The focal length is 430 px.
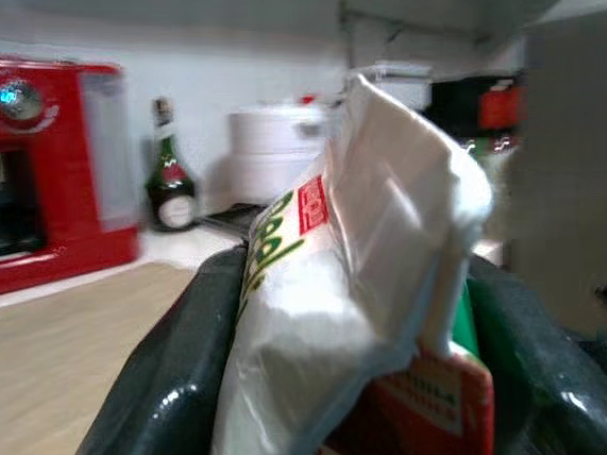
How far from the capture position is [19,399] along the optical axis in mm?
319

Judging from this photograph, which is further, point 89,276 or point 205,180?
point 205,180

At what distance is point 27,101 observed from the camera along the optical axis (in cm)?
49.5

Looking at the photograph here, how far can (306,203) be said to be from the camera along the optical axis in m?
0.079

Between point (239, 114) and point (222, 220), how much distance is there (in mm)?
201

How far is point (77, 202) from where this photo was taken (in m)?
0.553

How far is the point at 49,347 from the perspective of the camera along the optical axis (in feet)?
1.281

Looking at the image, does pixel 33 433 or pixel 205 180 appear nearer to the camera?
pixel 33 433

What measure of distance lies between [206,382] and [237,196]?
750 millimetres

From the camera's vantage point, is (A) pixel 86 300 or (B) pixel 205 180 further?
(B) pixel 205 180

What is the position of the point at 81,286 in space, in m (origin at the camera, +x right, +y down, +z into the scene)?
(-0.271, 0.072, 0.528)

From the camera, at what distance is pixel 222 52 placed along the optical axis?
0.881 meters

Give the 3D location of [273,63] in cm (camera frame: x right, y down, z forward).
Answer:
(-6.8, -36.9, 96.4)

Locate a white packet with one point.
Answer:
[350, 287]

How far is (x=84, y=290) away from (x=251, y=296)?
51.9 centimetres

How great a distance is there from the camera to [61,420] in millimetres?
294

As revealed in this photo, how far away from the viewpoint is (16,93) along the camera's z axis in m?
0.486

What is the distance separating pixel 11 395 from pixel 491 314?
1.216 ft
